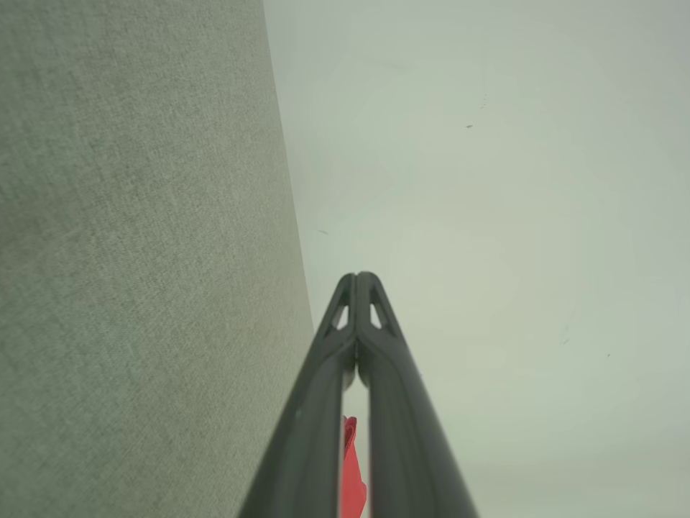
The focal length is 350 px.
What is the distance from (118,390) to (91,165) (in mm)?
105

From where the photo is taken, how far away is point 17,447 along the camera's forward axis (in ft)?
0.390

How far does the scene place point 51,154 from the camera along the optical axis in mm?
135

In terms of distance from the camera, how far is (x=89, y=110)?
152 millimetres

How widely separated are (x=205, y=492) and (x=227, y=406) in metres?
0.060

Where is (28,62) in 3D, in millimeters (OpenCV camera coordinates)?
(-116, -72, 126)

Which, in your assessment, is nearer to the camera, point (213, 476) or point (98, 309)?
point (98, 309)

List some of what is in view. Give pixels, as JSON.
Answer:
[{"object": "garment", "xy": [352, 468]}]

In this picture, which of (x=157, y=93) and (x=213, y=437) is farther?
(x=213, y=437)

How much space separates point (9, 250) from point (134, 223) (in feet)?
0.201

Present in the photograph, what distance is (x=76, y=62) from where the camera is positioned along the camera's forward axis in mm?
145

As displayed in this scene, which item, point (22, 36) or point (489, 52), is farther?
point (489, 52)

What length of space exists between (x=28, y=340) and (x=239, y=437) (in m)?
0.211

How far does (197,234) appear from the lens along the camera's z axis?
9.14 inches

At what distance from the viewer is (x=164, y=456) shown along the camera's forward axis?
0.196 meters

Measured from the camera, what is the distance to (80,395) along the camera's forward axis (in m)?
0.144

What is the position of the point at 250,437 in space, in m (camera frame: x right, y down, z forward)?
(-0.090, 0.169, 0.324)

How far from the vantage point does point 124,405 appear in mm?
168
